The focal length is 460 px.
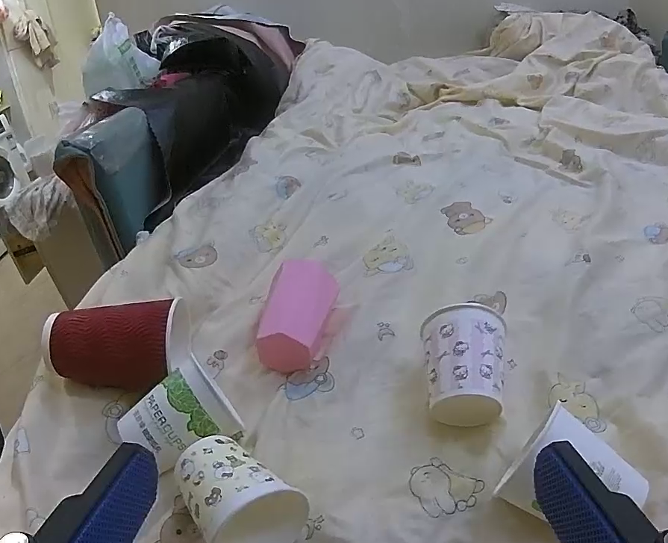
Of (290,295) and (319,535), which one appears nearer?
(319,535)

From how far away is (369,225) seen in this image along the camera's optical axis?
0.572 m

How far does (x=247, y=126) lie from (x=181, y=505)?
1035mm

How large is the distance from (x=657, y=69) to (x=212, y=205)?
1.106 meters

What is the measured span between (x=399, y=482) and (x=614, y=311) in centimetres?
25.0

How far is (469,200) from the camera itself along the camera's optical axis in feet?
1.906

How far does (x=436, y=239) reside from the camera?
1.710 ft

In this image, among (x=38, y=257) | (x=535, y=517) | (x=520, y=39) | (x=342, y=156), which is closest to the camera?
(x=535, y=517)

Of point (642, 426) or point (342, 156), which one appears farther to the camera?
point (342, 156)

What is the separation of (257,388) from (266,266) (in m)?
0.189

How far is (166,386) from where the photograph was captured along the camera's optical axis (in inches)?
12.39

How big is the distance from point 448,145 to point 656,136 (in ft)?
1.278

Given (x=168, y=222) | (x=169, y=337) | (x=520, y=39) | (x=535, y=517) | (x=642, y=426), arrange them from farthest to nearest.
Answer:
1. (x=520, y=39)
2. (x=168, y=222)
3. (x=169, y=337)
4. (x=642, y=426)
5. (x=535, y=517)

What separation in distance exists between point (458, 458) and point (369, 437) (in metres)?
0.067

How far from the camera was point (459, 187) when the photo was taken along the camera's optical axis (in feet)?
2.041

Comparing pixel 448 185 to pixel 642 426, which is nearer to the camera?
pixel 642 426

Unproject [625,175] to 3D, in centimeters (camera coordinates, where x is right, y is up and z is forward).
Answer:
(42.7, 15.2, 57.3)

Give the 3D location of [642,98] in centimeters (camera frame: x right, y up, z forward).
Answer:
(70.6, 42.0, 83.7)

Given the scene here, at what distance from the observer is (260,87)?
1165 millimetres

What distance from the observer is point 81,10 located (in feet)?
9.232

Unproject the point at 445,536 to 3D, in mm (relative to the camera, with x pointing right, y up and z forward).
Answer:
(69, -163, 245)

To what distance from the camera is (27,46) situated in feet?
7.685

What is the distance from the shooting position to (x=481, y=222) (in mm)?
531
